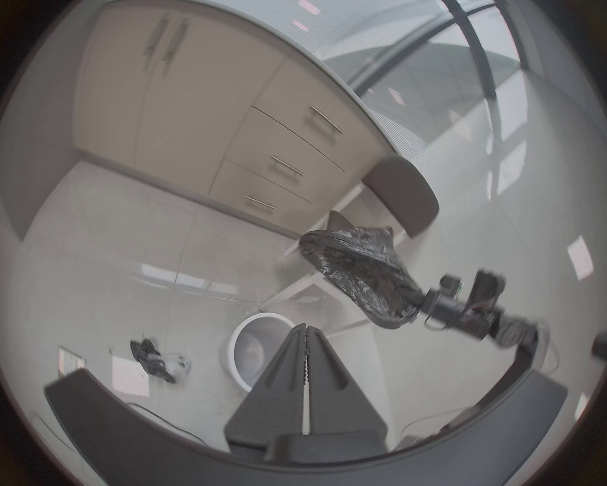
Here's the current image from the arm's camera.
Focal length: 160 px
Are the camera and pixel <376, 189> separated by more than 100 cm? no
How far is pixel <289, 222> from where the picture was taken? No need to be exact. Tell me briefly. 89 cm or so.
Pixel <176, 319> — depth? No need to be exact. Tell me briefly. Looks like 45 cm.
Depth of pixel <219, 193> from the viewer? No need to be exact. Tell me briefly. Close to 68 cm.
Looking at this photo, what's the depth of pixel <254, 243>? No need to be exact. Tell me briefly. 87 cm, roughly.
